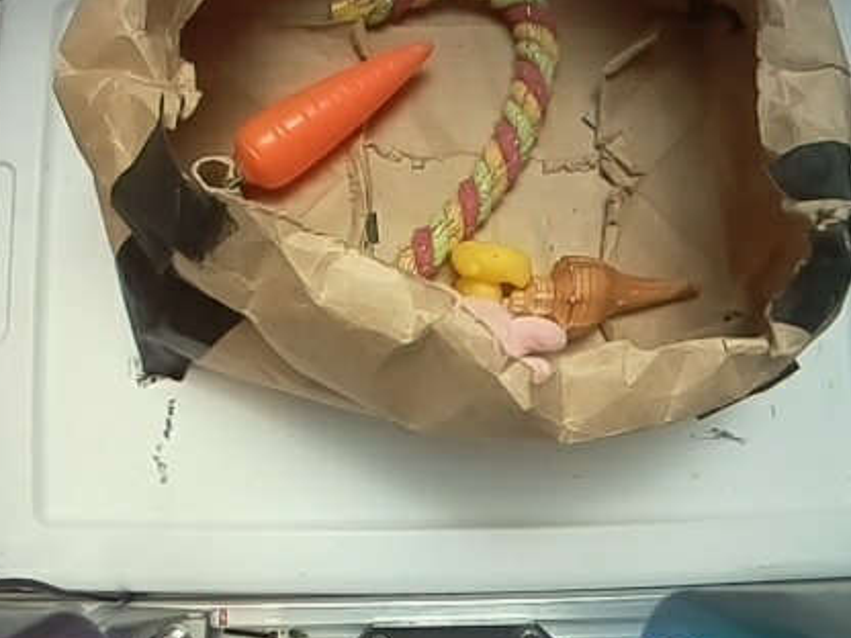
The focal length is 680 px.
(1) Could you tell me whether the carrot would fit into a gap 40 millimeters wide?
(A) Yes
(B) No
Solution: A
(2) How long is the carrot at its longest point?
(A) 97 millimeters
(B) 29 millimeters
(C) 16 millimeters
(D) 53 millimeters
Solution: A
